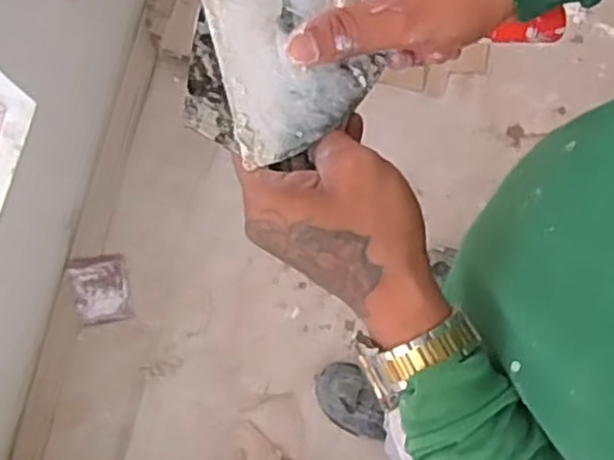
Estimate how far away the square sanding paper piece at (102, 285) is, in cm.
148.7
